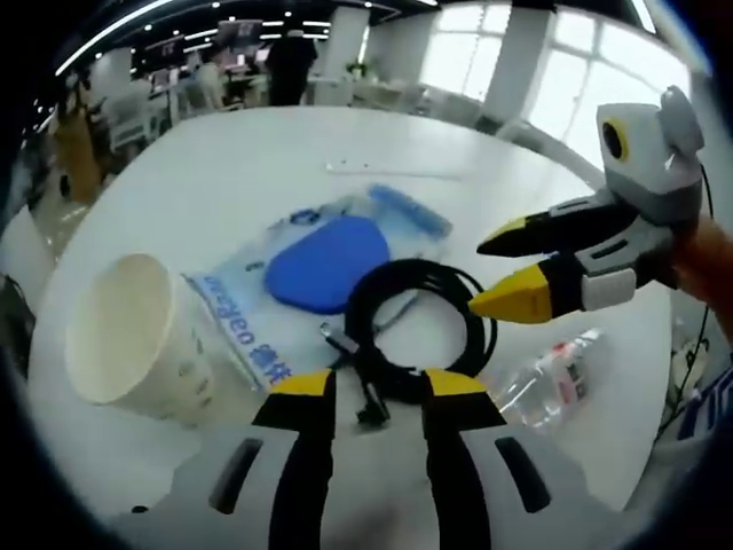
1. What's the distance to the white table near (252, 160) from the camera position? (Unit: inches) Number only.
12.6
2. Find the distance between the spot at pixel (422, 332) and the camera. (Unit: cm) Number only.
16.8
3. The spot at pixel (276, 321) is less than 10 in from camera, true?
yes
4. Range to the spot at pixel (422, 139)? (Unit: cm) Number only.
56.1
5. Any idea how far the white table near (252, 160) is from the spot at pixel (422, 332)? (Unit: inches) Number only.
13.6
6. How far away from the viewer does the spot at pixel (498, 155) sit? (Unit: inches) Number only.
26.9
